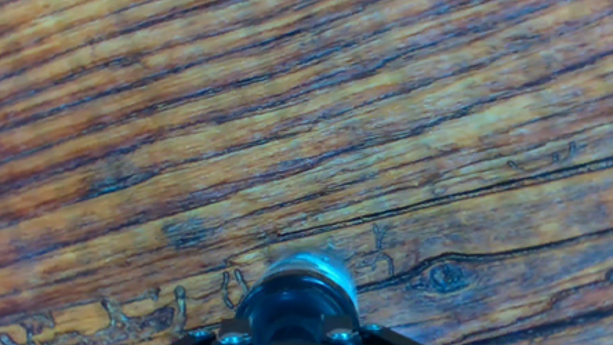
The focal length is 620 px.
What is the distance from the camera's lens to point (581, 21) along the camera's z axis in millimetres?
403

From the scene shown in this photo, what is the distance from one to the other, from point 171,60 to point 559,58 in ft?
0.831

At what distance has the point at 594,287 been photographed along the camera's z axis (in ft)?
1.336

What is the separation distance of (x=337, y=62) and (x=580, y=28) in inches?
6.13

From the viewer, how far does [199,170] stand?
420 millimetres

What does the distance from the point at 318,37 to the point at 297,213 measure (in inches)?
4.62

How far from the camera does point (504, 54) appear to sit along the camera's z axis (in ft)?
1.333

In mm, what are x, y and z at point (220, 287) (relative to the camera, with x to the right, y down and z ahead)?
(-58, 78, 422)

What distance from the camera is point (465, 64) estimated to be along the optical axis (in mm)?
408

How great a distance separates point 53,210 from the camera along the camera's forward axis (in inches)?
16.82

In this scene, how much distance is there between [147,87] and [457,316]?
0.257 m

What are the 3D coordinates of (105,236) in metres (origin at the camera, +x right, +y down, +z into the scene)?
(-0.138, 0.044, 0.425)

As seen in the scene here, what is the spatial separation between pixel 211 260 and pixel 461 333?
172mm

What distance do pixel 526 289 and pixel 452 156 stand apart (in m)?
0.098

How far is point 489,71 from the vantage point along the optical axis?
407mm

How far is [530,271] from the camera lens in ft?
1.340

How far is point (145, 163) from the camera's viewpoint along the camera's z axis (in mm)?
423

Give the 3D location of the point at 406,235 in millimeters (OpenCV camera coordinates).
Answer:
(66, 41, 413)
